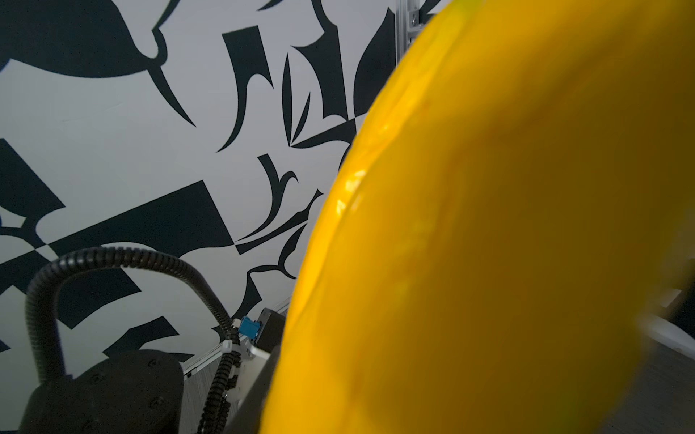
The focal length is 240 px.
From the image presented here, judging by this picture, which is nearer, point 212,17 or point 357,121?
point 212,17

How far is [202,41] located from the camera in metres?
0.34

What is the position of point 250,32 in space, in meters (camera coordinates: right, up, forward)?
(-0.125, 0.266, 0.368)

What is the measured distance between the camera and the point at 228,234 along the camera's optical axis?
1.551 ft

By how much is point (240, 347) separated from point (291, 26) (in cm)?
44.1

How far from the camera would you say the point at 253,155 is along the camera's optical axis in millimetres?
441

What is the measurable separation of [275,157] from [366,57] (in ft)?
0.88

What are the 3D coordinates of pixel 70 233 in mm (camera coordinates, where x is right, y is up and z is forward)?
(-369, -19, 341)

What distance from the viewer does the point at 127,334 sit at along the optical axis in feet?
1.44

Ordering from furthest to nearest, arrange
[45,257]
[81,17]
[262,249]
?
[262,249] → [45,257] → [81,17]

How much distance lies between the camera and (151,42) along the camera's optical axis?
0.31m

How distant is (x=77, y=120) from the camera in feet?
0.99

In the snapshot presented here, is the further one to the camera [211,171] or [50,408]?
[211,171]

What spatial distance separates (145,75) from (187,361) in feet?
1.67

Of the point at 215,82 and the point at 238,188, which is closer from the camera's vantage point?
the point at 215,82

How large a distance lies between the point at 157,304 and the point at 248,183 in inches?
10.51

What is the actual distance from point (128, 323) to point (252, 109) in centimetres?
41.5

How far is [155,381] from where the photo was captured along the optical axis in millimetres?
146

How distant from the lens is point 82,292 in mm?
374

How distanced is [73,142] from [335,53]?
1.365 ft

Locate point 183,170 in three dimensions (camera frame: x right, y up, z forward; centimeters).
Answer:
(-23.9, 7.2, 39.0)

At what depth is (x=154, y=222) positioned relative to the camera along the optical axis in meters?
0.40

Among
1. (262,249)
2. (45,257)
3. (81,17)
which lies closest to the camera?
(81,17)
